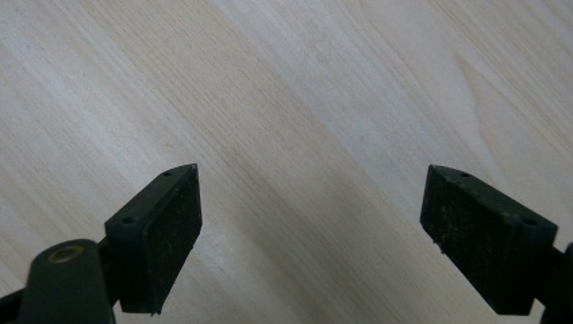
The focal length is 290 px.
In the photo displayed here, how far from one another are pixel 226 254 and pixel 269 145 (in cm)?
5.2

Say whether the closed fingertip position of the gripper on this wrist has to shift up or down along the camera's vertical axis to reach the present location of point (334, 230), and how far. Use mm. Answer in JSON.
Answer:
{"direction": "down", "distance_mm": 24}

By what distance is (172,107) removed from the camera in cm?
12.9

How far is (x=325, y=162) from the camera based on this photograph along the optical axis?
0.132 meters

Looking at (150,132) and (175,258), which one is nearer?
(175,258)

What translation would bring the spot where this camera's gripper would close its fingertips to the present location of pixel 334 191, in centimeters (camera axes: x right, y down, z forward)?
(1.3, 0.7, 2.0)

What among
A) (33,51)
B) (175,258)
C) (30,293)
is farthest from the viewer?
(33,51)

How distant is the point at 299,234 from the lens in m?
0.131

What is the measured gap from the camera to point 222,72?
0.427ft

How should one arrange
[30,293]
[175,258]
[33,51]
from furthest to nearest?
[33,51] > [175,258] > [30,293]

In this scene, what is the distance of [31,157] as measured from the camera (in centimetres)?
12.5

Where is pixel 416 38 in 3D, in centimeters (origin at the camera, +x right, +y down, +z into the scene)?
(6.0, -5.7, 13.5)

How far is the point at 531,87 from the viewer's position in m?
0.137

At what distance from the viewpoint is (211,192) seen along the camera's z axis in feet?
0.424

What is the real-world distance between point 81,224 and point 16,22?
0.301 feet

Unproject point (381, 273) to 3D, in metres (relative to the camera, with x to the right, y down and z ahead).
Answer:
(0.043, 0.051, 0.133)

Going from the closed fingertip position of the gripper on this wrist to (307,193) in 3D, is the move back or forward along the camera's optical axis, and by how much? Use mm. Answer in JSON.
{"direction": "forward", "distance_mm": 19}

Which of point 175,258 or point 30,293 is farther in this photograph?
point 175,258

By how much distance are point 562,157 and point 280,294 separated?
0.147 metres

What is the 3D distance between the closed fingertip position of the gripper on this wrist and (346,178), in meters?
0.027

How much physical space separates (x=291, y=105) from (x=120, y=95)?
0.075 m

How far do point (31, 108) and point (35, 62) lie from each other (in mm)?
20

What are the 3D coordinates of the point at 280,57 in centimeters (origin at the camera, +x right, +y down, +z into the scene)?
(-0.3, -4.7, 13.2)

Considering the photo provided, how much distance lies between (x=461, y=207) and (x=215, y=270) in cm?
10.0

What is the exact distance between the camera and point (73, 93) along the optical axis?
12.7 centimetres

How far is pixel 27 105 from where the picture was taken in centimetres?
12.6

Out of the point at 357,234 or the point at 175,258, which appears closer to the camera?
the point at 175,258
